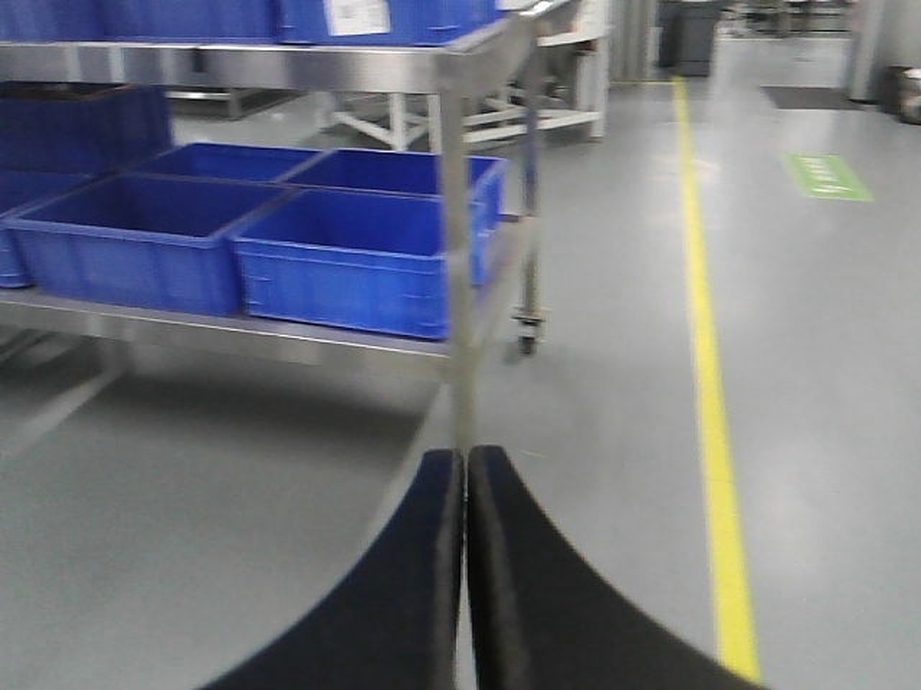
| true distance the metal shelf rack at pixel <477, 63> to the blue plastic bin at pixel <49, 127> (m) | 1.245 |
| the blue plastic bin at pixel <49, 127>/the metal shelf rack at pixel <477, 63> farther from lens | blue plastic bin |
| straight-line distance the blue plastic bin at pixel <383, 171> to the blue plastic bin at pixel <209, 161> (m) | 0.511 |
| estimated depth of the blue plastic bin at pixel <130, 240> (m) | 1.368 |
